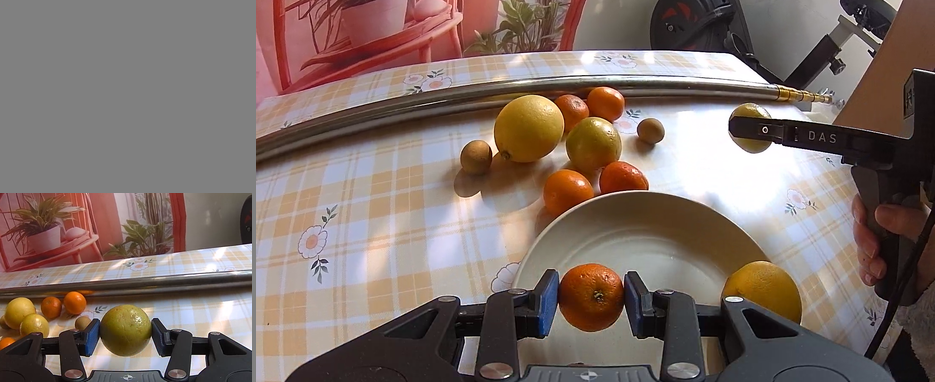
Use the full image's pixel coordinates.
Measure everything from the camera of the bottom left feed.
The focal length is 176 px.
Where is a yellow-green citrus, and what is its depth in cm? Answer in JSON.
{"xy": [126, 330], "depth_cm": 12.1}
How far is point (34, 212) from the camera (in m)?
0.562
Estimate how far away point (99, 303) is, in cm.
28.9
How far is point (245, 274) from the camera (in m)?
0.233
